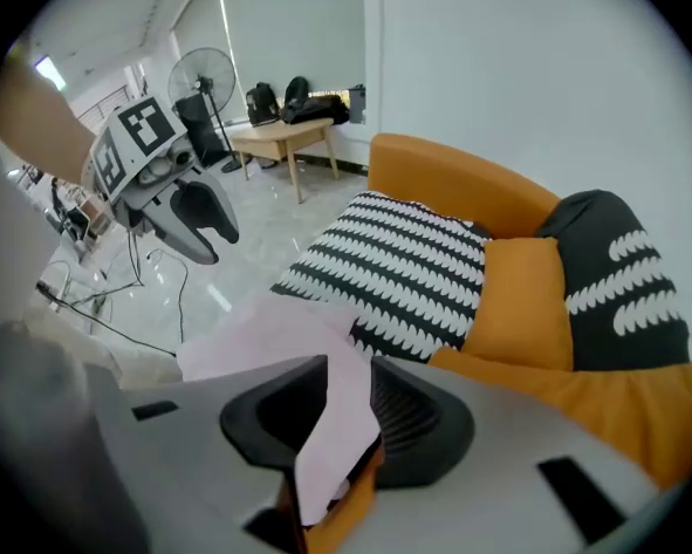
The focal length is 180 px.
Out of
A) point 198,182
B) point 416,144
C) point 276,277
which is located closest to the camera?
point 198,182

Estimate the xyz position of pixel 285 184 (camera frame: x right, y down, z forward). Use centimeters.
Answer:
(-50.6, -76.5, 131.8)

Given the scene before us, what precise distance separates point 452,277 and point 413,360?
0.648 ft

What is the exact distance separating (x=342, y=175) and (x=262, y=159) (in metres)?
0.946

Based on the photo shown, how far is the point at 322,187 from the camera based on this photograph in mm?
1246

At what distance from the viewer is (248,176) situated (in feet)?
4.841

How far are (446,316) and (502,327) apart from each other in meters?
0.101

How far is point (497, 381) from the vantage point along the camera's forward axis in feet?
0.489

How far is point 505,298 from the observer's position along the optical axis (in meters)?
0.248

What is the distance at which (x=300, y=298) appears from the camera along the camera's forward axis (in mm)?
347

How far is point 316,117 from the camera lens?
93.3 centimetres

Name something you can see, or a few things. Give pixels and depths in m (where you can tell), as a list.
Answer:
- wooden table (280,134): 0.809 m
- dark patterned pillow (618,282)
- fan (203,69)

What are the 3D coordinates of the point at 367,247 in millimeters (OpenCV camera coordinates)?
(49, -68, 402)

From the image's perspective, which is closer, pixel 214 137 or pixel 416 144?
pixel 416 144

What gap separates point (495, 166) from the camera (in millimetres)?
324

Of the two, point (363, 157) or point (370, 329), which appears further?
point (363, 157)

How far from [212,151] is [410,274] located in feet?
10.046

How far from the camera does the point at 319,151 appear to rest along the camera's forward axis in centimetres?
130.4
